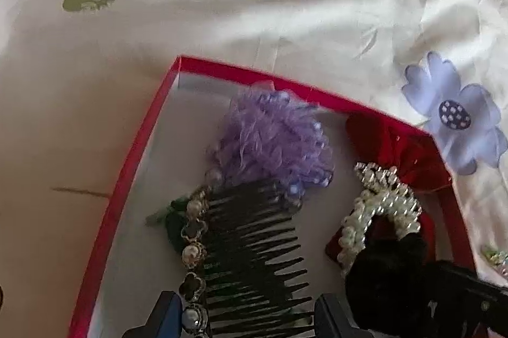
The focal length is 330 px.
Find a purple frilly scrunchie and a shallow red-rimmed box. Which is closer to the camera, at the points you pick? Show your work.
Purple frilly scrunchie: pixel (270, 139), depth ≈ 18.0 cm
Shallow red-rimmed box: pixel (111, 217), depth ≈ 13.5 cm
Compare the depths: 13.5 < 18.0
Closer: shallow red-rimmed box
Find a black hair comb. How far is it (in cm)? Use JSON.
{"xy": [263, 314], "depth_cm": 12.9}
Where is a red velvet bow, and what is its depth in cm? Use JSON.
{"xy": [401, 149], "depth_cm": 22.4}
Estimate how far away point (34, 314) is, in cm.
12.5
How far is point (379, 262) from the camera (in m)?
0.147
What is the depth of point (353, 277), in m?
0.152
